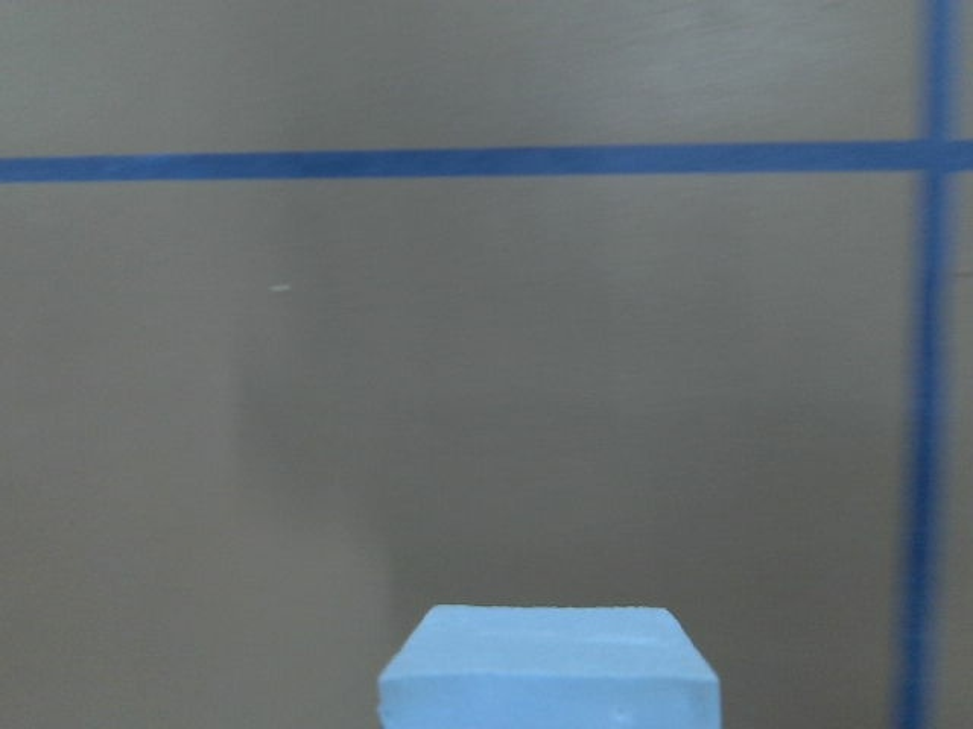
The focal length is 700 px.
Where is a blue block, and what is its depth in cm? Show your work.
Position in the image: (478, 667)
Endpoints: (386, 667), (709, 667)
Size in pixels = 709 - 386 = 323 px
Real size ≈ 5.8 cm
Depth = focal length × real size / size in pixels = 700 × 5.8 / 323 = 12.6 cm
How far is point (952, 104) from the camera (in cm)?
22.6
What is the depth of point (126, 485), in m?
0.248
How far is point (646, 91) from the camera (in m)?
0.240
